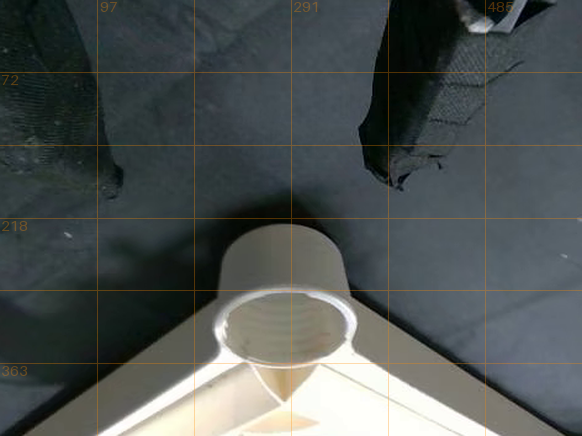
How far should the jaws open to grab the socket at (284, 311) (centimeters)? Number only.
5.1

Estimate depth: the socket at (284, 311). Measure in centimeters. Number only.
22.0

